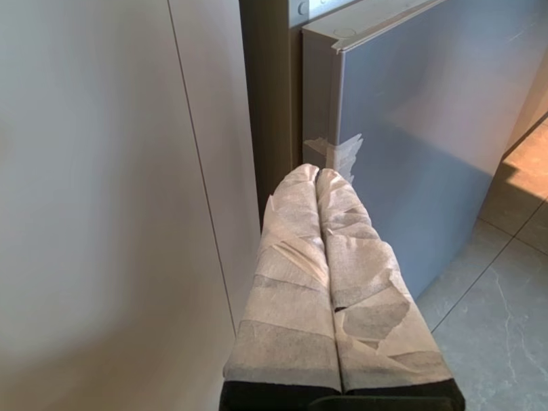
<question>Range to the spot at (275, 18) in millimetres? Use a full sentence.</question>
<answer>The distance from the camera to the spot at (275, 18) is 379 millimetres.</answer>
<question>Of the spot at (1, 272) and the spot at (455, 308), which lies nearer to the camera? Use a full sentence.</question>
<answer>From the camera's viewpoint, the closer of the spot at (1, 272) and the spot at (455, 308) is the spot at (1, 272).</answer>
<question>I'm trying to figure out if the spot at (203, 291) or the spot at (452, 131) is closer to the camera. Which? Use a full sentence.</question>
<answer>Of the spot at (203, 291) and the spot at (452, 131), the shallower in depth is the spot at (203, 291).</answer>
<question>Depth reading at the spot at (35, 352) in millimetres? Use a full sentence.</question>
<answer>Judging by eye, the spot at (35, 352) is 371 millimetres from the camera.</answer>
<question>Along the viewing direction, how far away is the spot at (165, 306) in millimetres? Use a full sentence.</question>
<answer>The estimated depth of the spot at (165, 306) from the camera is 478 millimetres.</answer>
